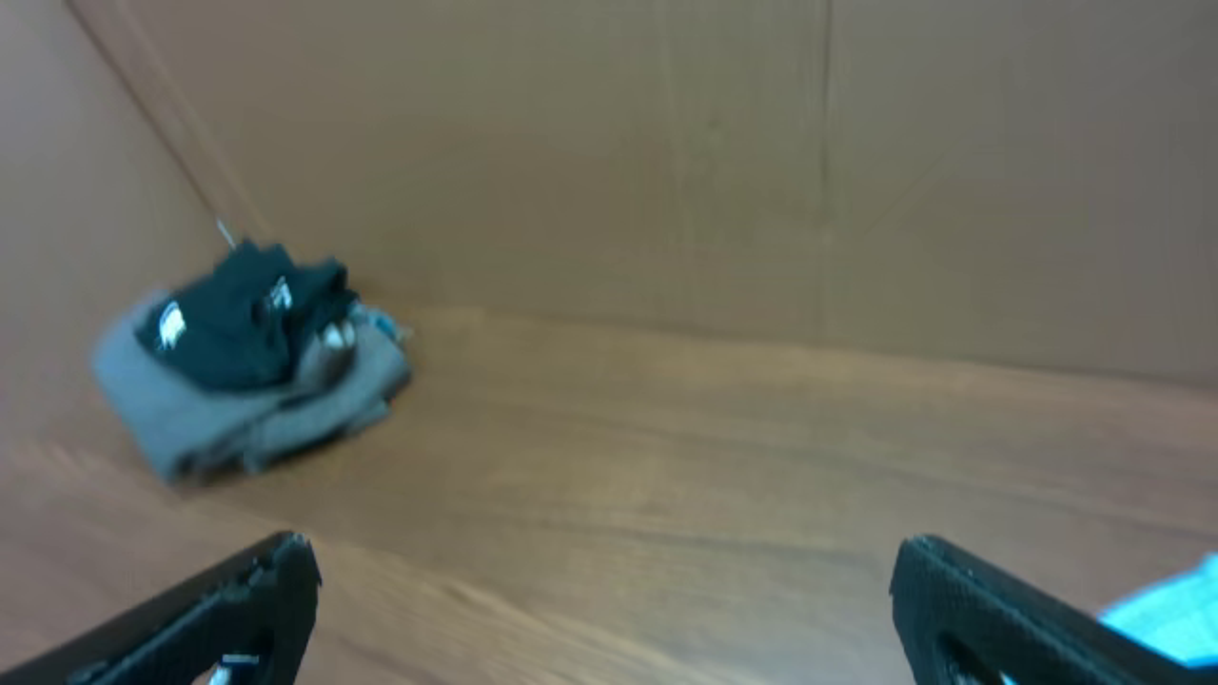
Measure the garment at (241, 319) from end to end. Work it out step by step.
Real span ≈ 16.4 cm
Edges: (190, 380), (291, 261)
Apparent span = √((291 − 190)² + (380 − 261)²) = 156 px
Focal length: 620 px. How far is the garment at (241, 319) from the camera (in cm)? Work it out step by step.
Depth = focal length × real span / apparent span = 620 × 16.4 / 156 = 65.2 cm
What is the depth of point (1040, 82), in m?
0.46
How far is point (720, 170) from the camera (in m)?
0.60
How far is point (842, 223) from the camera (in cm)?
58.7
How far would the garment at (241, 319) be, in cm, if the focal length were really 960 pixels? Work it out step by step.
Depth = focal length × real span / apparent span = 960 × 16.4 / 156 = 100.9 cm
